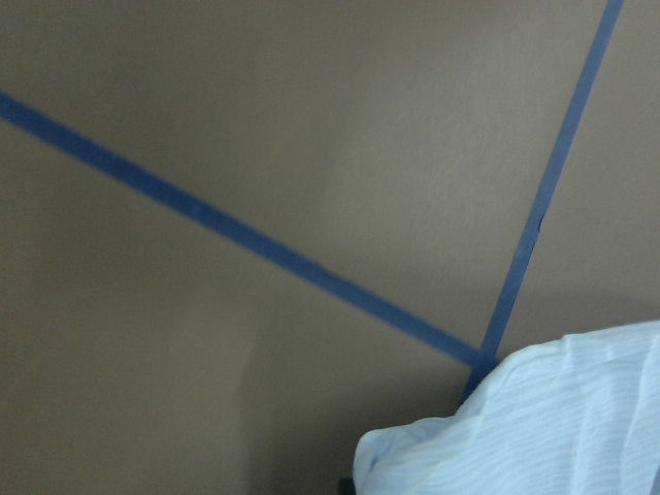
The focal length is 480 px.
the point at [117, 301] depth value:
21.5 centimetres
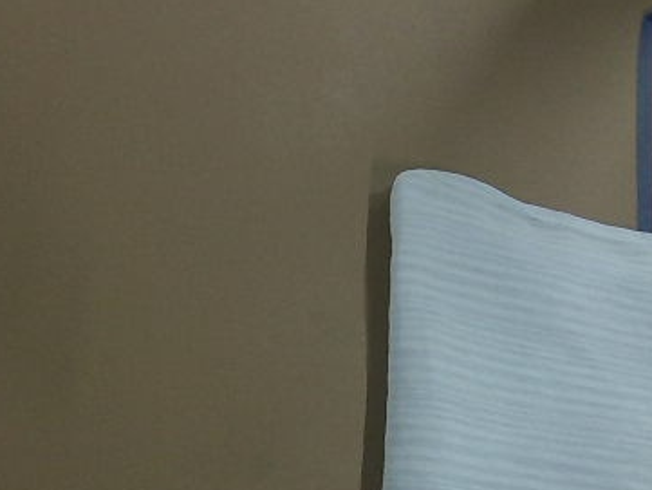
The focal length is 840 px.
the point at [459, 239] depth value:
36.2 centimetres
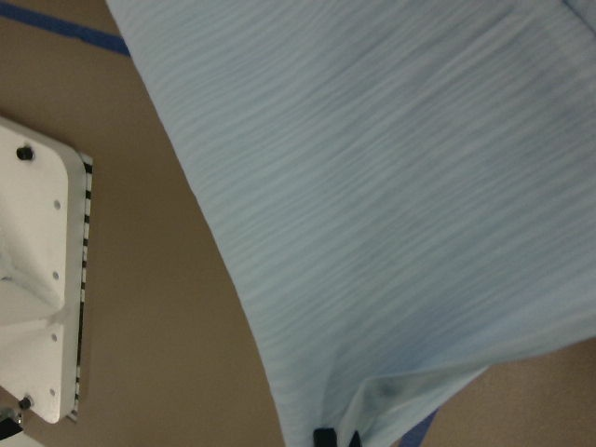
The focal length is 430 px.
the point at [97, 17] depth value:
26.5 centimetres
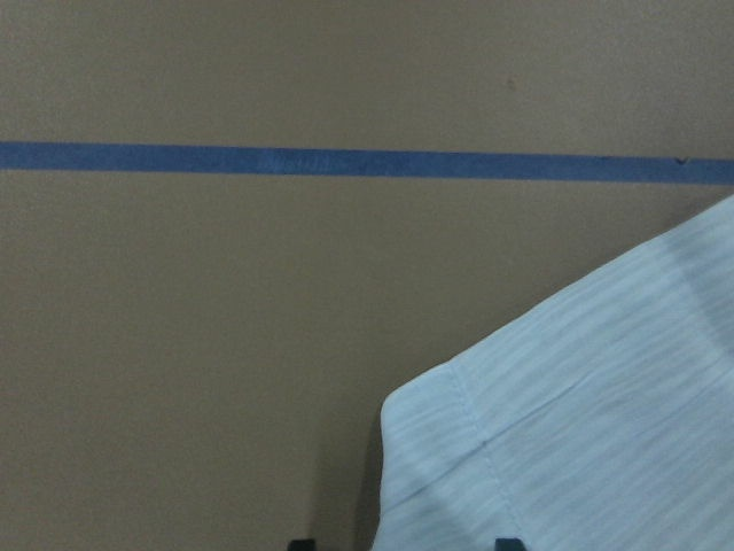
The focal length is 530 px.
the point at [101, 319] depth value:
16.6 centimetres
